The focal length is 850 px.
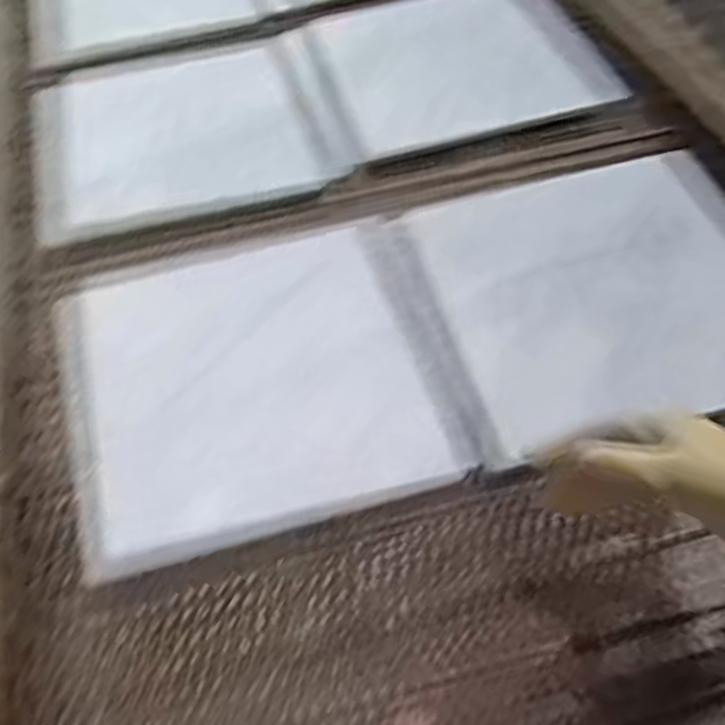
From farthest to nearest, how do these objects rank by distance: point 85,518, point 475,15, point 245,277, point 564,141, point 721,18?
point 721,18
point 475,15
point 564,141
point 245,277
point 85,518

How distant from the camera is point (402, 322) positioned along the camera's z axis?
0.779m

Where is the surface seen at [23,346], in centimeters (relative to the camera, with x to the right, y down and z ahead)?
(-31.8, -1.5, 77.5)

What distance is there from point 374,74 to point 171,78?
265mm

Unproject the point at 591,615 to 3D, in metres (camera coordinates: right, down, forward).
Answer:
(0.163, 0.181, 0.617)

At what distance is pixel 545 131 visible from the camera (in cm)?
94.9

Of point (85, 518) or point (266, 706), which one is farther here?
point (85, 518)

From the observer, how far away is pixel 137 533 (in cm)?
66.5

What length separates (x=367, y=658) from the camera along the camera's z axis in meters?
0.602

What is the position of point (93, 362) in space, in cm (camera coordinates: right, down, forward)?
(-24.7, 0.0, 76.4)

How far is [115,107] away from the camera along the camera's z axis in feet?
3.297

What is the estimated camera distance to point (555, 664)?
59.5 cm

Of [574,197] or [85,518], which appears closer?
[85,518]

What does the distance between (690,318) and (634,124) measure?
28.2cm

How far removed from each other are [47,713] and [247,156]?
0.638 metres

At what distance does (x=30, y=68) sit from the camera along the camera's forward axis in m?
1.089

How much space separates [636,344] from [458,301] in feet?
0.523

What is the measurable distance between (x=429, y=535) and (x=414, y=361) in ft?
0.544

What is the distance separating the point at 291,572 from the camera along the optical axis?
63.8 cm

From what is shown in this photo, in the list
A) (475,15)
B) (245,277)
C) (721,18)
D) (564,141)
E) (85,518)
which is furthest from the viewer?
(721,18)

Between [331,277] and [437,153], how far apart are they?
0.213 m

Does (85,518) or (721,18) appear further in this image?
(721,18)

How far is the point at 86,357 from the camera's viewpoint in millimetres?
767
